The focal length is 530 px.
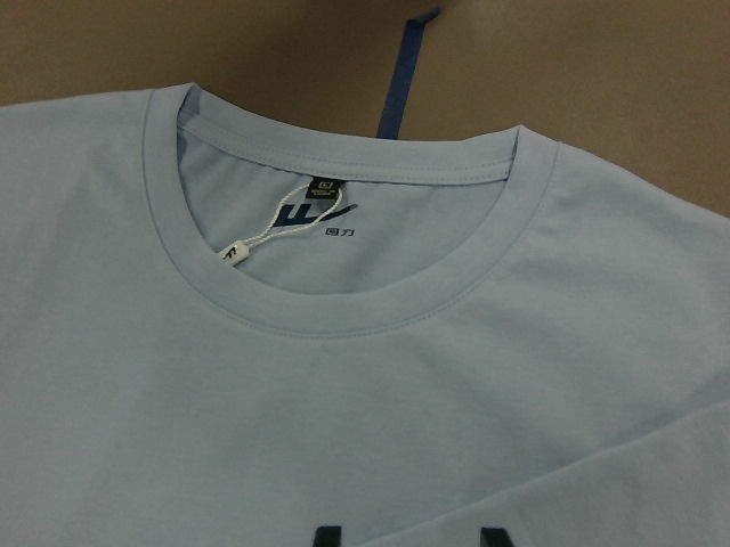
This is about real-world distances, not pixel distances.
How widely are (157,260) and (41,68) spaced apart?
140mm

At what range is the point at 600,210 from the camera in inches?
8.96

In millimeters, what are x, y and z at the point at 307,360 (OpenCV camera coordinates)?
(-24, 36, 211)

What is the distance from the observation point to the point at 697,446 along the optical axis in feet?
0.623

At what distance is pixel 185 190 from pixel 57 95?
0.097 meters

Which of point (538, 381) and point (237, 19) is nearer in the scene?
point (538, 381)

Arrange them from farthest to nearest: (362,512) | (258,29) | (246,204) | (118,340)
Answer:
(258,29) > (246,204) > (118,340) > (362,512)

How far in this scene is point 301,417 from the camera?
7.96 inches

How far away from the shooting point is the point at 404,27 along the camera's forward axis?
0.899 feet

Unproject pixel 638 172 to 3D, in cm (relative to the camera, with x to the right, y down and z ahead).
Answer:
(12.1, -4.4, 23.5)

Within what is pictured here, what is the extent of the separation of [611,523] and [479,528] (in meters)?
0.046

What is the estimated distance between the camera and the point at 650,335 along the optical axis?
0.206m

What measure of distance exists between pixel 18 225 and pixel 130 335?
3.24 inches

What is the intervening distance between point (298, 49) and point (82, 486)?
22.2 centimetres

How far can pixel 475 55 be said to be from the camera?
26.5 centimetres

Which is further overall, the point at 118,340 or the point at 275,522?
the point at 118,340

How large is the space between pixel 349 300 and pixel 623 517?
0.126 meters

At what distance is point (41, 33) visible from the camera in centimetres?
28.9

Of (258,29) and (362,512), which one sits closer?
(362,512)

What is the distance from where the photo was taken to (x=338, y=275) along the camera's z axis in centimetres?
22.4

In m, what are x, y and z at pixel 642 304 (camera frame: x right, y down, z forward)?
(0.110, 0.013, 0.211)

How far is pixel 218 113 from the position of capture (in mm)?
260

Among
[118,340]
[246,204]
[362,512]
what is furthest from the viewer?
[246,204]
